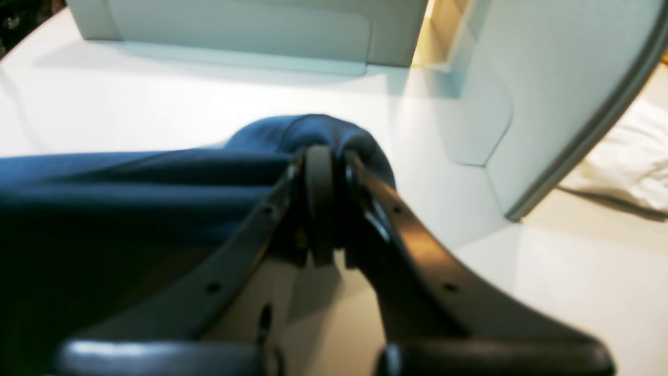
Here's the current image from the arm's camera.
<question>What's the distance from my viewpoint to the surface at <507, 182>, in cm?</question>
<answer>39.4 centimetres</answer>
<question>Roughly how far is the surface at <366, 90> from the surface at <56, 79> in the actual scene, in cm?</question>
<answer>59.6 centimetres</answer>
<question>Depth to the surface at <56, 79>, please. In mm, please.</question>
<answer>533 millimetres</answer>
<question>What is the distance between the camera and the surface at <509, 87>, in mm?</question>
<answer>413 millimetres</answer>
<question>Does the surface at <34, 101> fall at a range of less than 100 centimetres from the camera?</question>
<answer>yes</answer>
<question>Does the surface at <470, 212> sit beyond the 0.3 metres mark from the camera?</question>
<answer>yes</answer>
